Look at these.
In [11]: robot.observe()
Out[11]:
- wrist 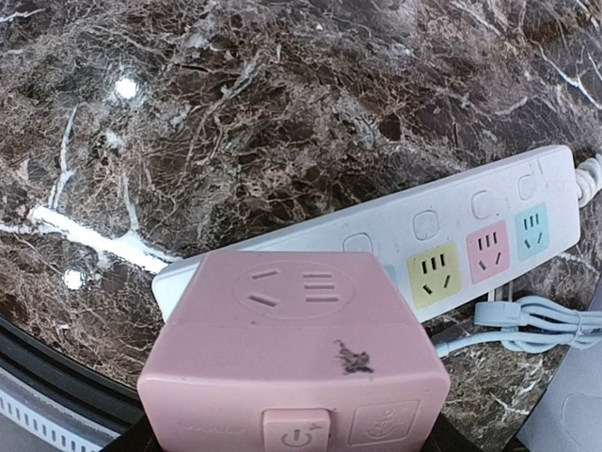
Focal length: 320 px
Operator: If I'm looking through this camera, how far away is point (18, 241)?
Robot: 179 mm
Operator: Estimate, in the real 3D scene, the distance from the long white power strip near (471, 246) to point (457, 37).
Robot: 149 mm
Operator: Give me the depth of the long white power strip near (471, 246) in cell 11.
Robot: 175 mm
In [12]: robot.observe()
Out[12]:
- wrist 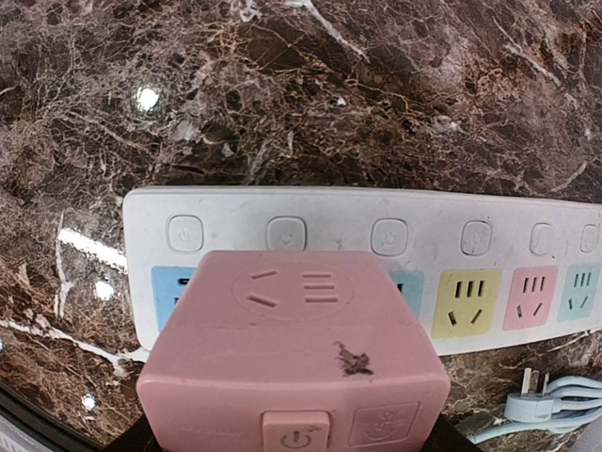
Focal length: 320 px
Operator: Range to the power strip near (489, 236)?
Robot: 128 mm
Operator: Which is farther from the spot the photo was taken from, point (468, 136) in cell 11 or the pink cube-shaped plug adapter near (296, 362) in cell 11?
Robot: point (468, 136) in cell 11
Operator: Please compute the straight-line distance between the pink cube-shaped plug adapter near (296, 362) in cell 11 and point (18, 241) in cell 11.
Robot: 237 mm
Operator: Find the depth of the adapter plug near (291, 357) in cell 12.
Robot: 60 mm
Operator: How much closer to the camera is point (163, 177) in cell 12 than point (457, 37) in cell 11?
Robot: 31 mm
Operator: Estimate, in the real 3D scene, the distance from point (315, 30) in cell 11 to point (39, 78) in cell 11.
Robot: 196 mm
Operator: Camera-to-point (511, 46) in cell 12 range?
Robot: 138 mm
